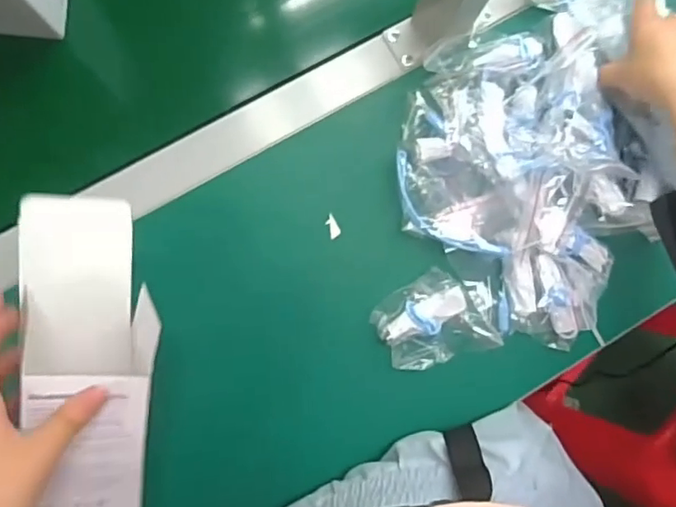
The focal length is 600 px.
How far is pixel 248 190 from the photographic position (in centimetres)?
52.3

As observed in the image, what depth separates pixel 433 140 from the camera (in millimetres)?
500

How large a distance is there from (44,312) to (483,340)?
13.30 inches

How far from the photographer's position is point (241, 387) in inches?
20.13

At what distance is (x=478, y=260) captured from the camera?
504 millimetres

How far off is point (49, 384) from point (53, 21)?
30.3cm

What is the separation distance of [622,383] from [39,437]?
118.2cm

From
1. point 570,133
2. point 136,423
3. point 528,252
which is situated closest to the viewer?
point 136,423

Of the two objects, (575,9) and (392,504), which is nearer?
(392,504)

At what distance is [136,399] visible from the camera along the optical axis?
379 mm

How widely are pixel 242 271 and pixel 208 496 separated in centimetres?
18.7

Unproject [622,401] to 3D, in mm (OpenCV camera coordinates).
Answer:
(600, 311, 1241)

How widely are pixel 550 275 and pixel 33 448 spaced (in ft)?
1.311

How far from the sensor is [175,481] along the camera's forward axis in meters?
0.495

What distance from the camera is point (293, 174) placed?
522mm

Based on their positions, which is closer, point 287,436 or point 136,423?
point 136,423

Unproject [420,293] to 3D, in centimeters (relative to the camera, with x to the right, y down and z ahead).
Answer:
(7.0, 3.4, 50.0)

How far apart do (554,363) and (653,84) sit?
240mm

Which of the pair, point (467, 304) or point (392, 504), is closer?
point (392, 504)

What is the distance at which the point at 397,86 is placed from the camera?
1.666 ft

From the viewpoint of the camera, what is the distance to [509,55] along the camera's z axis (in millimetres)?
505

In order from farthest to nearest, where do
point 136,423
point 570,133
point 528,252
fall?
point 528,252
point 570,133
point 136,423

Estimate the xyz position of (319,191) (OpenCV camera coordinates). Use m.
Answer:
(-0.015, -0.054, 0.520)
